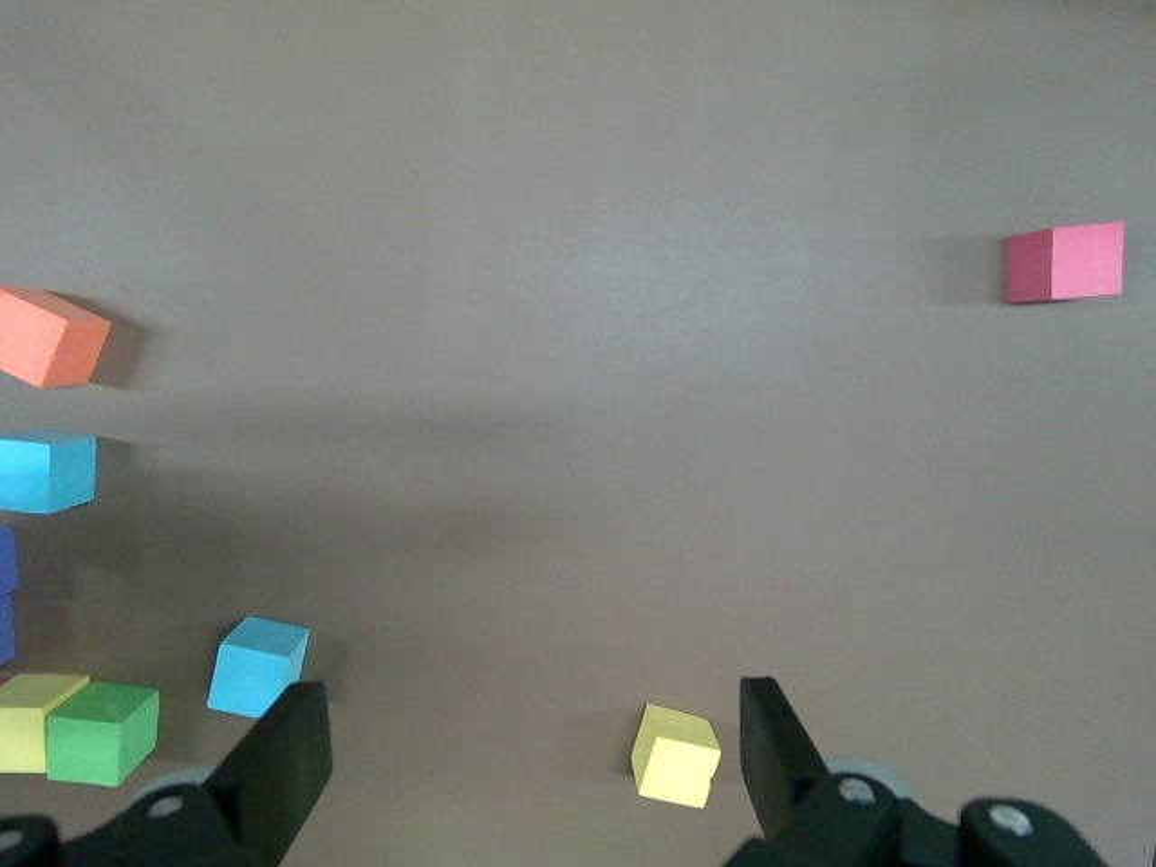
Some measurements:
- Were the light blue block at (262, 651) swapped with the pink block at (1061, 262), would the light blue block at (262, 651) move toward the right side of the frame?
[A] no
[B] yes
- B
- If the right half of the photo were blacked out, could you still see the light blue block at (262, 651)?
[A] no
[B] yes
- B
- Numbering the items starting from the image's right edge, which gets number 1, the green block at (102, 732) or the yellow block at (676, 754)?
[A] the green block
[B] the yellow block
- B
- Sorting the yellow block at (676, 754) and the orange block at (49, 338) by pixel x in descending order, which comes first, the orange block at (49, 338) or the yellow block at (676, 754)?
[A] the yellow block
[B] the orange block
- A
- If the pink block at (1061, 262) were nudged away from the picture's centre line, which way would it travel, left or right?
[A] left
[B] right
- B
